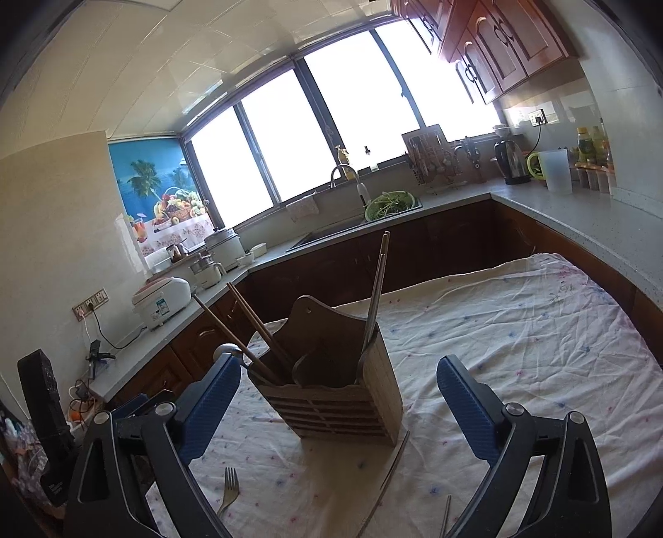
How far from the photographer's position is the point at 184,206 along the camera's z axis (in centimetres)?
187.8

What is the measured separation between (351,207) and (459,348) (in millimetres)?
1495

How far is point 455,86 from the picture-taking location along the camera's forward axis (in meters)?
1.285

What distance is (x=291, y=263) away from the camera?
4.619 ft

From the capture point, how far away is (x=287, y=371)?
0.300m

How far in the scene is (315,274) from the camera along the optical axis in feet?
4.599

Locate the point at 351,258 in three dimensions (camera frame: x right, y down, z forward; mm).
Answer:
(74, -132, 1310)

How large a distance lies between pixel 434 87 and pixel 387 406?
6.616 ft

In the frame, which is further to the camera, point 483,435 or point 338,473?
point 338,473

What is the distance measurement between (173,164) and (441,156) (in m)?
2.194

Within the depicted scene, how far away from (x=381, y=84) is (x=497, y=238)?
4.575ft

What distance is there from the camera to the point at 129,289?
3.932ft

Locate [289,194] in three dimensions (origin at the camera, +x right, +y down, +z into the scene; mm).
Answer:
(-393, -747, 2019)

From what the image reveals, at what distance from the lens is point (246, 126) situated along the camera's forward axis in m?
1.806

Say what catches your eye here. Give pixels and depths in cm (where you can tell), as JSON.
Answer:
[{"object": "fork", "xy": [229, 493]}, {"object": "slatted wooden utensil holder", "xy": [336, 397], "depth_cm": 23.3}]

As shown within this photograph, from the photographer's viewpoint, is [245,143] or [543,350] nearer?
[543,350]

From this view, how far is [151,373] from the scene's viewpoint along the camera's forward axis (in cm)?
78.2

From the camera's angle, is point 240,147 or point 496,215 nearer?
point 496,215
